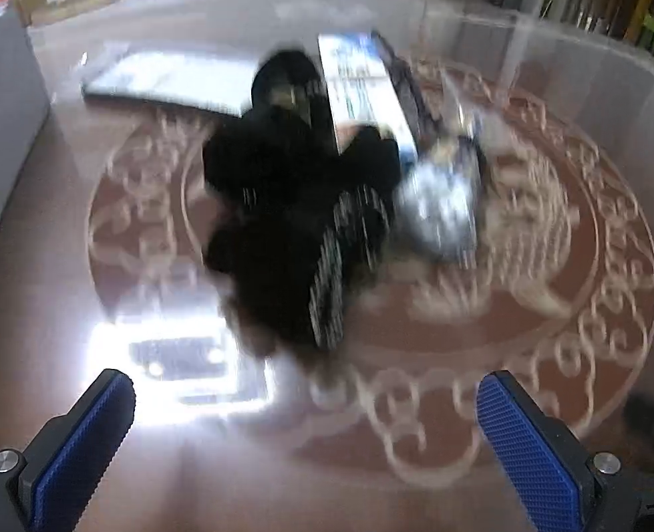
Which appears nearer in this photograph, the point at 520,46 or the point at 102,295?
the point at 102,295

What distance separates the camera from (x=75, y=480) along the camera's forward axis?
0.07 meters

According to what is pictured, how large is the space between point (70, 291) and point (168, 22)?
33.6 cm

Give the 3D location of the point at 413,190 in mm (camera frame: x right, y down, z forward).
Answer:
(38, -33, 174)

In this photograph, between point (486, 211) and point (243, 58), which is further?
point (243, 58)

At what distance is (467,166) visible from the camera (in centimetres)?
18.9

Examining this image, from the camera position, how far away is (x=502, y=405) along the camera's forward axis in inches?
3.80

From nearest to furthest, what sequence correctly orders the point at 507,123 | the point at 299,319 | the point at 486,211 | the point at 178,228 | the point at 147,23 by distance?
1. the point at 299,319
2. the point at 178,228
3. the point at 486,211
4. the point at 507,123
5. the point at 147,23

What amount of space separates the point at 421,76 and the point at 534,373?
0.816ft

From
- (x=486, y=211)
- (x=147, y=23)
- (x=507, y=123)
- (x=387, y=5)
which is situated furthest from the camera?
(x=387, y=5)

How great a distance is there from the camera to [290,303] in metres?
0.15

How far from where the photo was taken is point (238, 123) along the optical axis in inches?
7.15

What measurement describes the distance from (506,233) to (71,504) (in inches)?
8.64

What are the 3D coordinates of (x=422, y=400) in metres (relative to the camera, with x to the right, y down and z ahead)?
(0.038, 0.052, 0.153)

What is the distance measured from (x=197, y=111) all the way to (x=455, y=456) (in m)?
0.25

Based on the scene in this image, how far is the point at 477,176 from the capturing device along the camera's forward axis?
19.4 cm

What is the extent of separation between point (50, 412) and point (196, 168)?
5.93 inches

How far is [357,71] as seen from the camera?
24.7cm

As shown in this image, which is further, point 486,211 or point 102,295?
point 486,211

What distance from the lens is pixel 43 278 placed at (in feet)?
0.56

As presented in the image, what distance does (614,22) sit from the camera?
150.3 centimetres

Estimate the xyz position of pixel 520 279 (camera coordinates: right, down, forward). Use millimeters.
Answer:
(97, 7, 191)

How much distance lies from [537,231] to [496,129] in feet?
0.32
